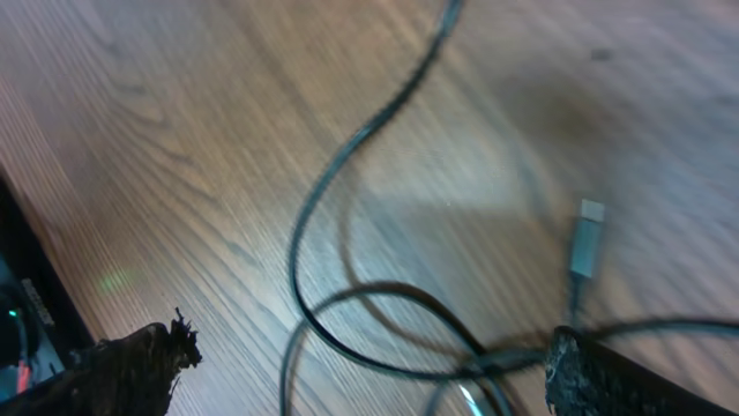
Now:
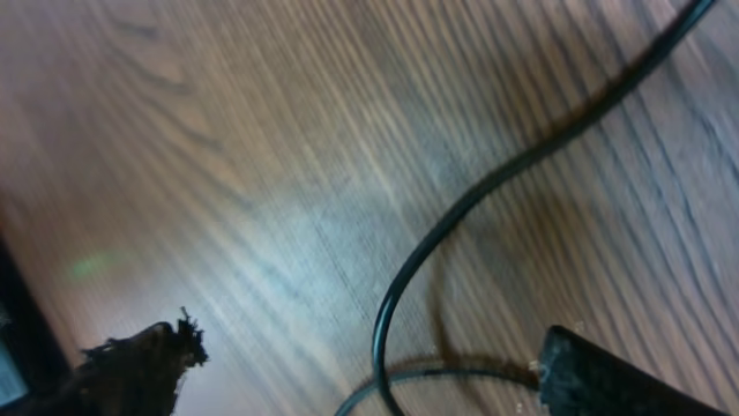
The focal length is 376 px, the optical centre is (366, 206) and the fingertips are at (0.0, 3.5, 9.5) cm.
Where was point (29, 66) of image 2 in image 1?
[61, 124]
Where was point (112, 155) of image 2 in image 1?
[121, 181]
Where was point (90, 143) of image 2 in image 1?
[106, 174]
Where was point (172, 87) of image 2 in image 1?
[156, 124]
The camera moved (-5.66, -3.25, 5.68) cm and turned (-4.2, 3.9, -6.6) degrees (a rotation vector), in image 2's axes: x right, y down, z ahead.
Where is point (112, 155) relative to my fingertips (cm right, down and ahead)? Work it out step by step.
Same point in image 1: (121, 181)
Lens distortion: small
Without the rotation = (121, 181) rotated by (4.2, -3.9, 6.6) degrees = (86, 120)
Shift in y = 120 - 155 = -35 px
Pixels from centre = 120 - 206 = -86 px
Depth = (focal length * move down - pixels from centre * move ahead) / shift = (376 * (-3.25) - (-86) * 5.68) / (-35) = (-1222 - (-488.48)) / (-35) = -733.52 / (-35) = 21.0 cm
Right of the camera ≈ -14.4 cm
Down from the camera ≈ -2.8 cm
From the fingertips = (right, down, depth) - fingertips = (-14.4, -2.8, 21.0) - (0.0, 3.5, 9.5) = (-14.4, -6.3, 11.5) cm
Between the fingers? no
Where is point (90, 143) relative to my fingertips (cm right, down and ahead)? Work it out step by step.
Same point in image 1: (106, 174)
Lens distortion: small
Without the rotation = (106, 174) rotated by (4.2, -3.9, 6.6) degrees = (70, 110)
Shift in y = 110 - 143 = -33 px
Pixels from centre = 110 - 206 = -96 px
Depth = (focal length * move down - pixels from centre * move ahead) / shift = (376 * (-3.25) - (-96) * 5.68) / (-33) = (-1222 - (-545.28)) / (-33) = -676.72 / (-33) = 20.5 cm
Right of the camera ≈ -15.2 cm
Down from the camera ≈ -3.4 cm
From the fingertips = (right, down, depth) - fingertips = (-15.2, -3.4, 20.5) - (0.0, 3.5, 9.5) = (-15.2, -6.9, 11.0) cm
Between the fingers? no
